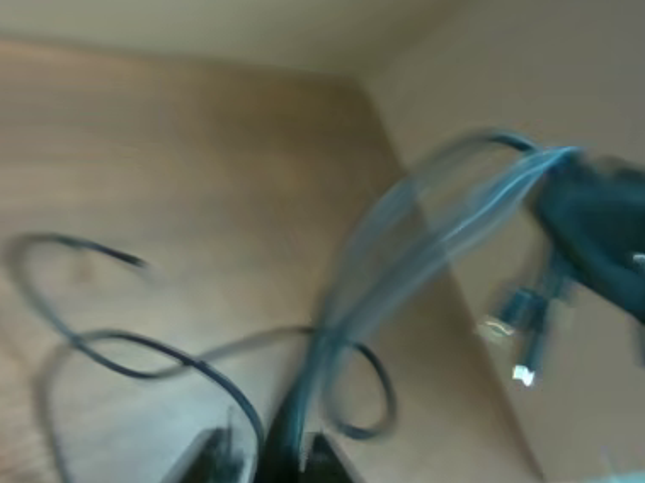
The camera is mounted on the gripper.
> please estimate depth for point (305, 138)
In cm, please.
81.5cm
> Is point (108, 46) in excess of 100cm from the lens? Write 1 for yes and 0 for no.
0
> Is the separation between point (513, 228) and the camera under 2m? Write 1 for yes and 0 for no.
1
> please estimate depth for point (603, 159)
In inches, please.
34.0in
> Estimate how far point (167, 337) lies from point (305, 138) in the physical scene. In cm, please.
40.5cm
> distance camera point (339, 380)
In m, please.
0.673m
